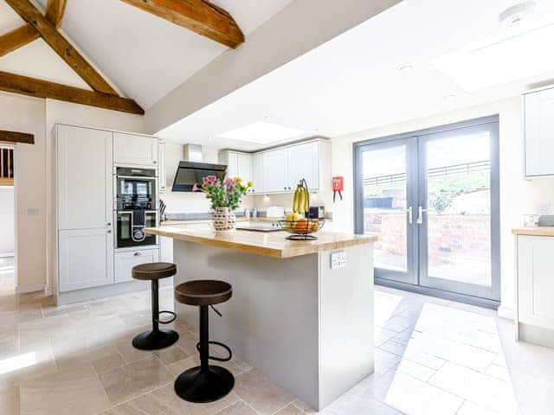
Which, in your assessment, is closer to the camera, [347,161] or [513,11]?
[513,11]

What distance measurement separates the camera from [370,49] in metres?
2.13

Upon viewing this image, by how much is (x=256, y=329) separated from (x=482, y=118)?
3485 millimetres

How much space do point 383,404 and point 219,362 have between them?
1196mm

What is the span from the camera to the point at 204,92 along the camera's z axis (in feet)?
11.0

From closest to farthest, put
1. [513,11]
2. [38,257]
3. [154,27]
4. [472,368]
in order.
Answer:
1. [513,11]
2. [472,368]
3. [154,27]
4. [38,257]

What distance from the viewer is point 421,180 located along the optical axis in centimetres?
406

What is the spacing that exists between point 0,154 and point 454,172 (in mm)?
8883

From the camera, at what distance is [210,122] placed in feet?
13.0

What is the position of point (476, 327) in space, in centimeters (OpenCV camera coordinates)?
(197, 119, 292)

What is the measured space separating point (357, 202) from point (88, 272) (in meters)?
4.02

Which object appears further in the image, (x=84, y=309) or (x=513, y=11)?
(x=84, y=309)

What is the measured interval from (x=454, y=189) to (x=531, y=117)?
1.20 metres

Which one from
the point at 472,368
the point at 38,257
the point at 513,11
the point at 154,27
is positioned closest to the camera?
the point at 513,11

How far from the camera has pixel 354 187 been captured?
15.9 ft

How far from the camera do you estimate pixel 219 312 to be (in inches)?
99.7

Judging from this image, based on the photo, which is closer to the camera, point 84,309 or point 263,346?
point 263,346

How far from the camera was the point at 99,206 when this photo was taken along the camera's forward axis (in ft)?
13.0

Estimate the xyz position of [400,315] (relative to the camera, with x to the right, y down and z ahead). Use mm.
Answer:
(1359, 1187, 3250)

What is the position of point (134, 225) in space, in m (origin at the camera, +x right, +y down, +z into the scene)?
(-2.05, 0.26, 4.25)

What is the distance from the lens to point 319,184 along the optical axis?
4824 millimetres

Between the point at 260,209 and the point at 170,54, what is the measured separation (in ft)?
11.8

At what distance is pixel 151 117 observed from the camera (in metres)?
4.62
